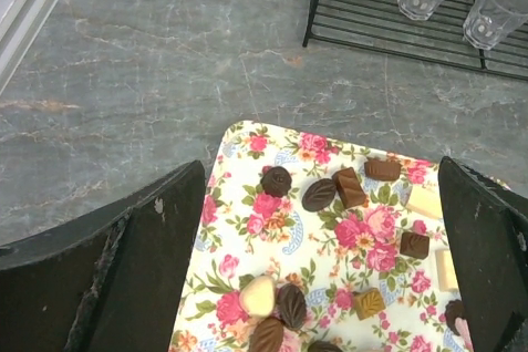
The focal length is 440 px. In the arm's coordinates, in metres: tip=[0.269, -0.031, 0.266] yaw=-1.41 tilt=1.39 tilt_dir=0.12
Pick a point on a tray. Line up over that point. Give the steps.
Tray: pixel (243, 215)
Going straight down, the gripper lands at: (268, 279)
Error right in the image ≈ -0.025 m
Error up in the image ≈ 0.056 m
Image right, in the arm's axes = (cos(yaw), sin(yaw)) = (cos(-1.41), sin(-1.41)) = (0.160, -0.987)
Image up, in the arm's axes = (-sin(yaw), cos(yaw)) = (0.987, 0.160)
Move = error right · image right + error up · image up = -0.025 · (0.160, -0.987) + 0.056 · (0.987, 0.160) = (0.051, 0.034) m
Goal = tip + move = (0.269, -0.031) + (0.051, 0.034) = (0.320, 0.003) m
Length of the move = √(0.051² + 0.034²) = 0.061 m
Lined up before the move (within 0.02 m)? 0.061 ≥ 0.02, so no
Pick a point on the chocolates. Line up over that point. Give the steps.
Chocolates: pixel (319, 194)
Going straight down, the gripper lands at: (268, 279)
Error right in the image ≈ 0.043 m
Error up in the image ≈ 0.075 m
Image right, in the arm's axes = (cos(yaw), sin(yaw)) = (cos(-1.41), sin(-1.41)) = (0.160, -0.987)
Image up, in the arm's axes = (-sin(yaw), cos(yaw)) = (0.987, 0.160)
Move = error right · image right + error up · image up = 0.043 · (0.160, -0.987) + 0.075 · (0.987, 0.160) = (0.081, -0.030) m
Goal = tip + move = (0.269, -0.031) + (0.081, -0.030) = (0.350, -0.061) m
Length of the move = √(0.081² + (-0.030)²) = 0.086 m
Lined up before the move (within 0.02 m)? 0.086 ≥ 0.02, so no
